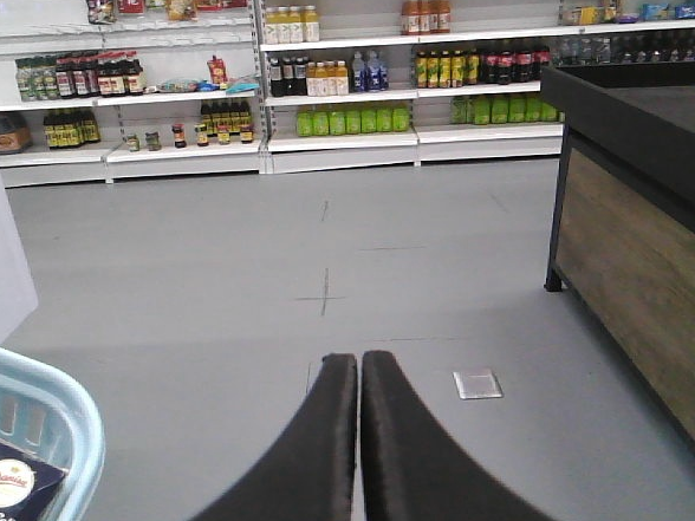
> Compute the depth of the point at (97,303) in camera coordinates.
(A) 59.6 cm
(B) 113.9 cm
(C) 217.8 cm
C
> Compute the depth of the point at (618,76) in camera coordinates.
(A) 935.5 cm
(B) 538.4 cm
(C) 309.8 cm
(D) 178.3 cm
D
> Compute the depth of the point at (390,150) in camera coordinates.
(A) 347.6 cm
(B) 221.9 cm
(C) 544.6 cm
A
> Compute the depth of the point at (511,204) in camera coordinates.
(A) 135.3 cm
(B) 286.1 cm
B
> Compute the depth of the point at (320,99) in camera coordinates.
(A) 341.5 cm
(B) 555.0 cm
A
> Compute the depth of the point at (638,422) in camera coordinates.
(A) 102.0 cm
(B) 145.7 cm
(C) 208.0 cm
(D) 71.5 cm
B
